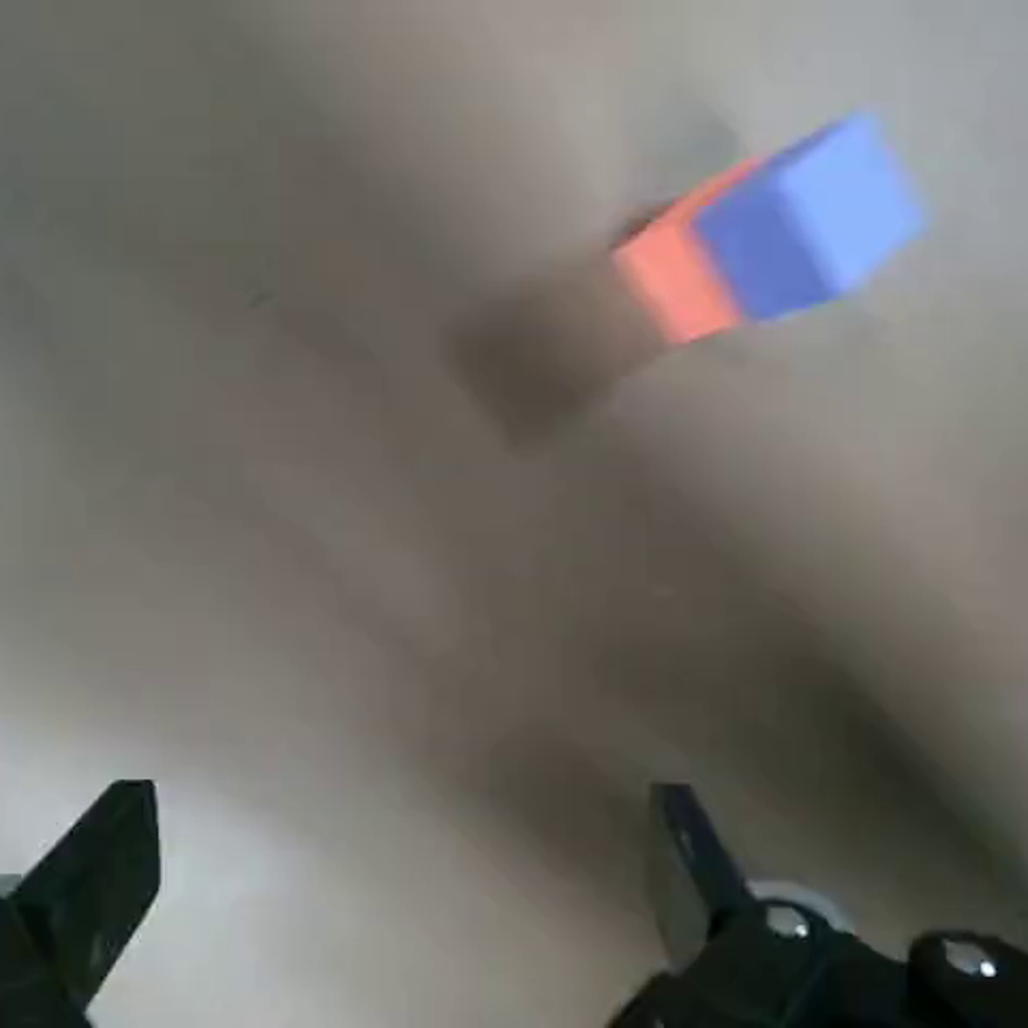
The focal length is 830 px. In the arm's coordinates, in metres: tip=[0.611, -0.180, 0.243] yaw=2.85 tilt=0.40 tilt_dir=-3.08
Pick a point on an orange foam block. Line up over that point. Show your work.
Orange foam block: at (667, 266)
Going straight down, the gripper lands at: (249, 638)
Error right in the image ≈ 0.208 m
Error up in the image ≈ 0.188 m
Image right, in the arm's axes = (cos(yaw), sin(yaw)) = (cos(2.85), sin(2.85)) = (-0.958, 0.287)
Image up, in the arm's axes = (-sin(yaw), cos(yaw)) = (-0.287, -0.958)
Move = error right · image right + error up · image up = 0.208 · (-0.958, 0.287) + 0.188 · (-0.287, -0.958) = (-0.253, -0.120) m
Goal = tip + move = (0.611, -0.180) + (-0.253, -0.120) = (0.358, -0.300) m
Distance to move = √((-0.253)² + (-0.120)²) = 0.280 m
Lined up before moving (within 0.02 m)? 0.280 ≥ 0.02, so no
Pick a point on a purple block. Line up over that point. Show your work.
Purple block: at (808, 225)
Going straight down, the gripper lands at: (249, 638)
Error right in the image ≈ 0.215 m
Error up in the image ≈ 0.180 m
Image right, in the arm's axes = (cos(yaw), sin(yaw)) = (cos(2.85), sin(2.85)) = (-0.958, 0.287)
Image up, in the arm's axes = (-sin(yaw), cos(yaw)) = (-0.287, -0.958)
Move = error right · image right + error up · image up = 0.215 · (-0.958, 0.287) + 0.180 · (-0.287, -0.958) = (-0.258, -0.111) m
Goal = tip + move = (0.611, -0.180) + (-0.258, -0.111) = (0.353, -0.291) m
Distance to move = √((-0.258)² + (-0.111)²) = 0.281 m
Lined up before moving (within 0.02 m)? 0.281 ≥ 0.02, so no
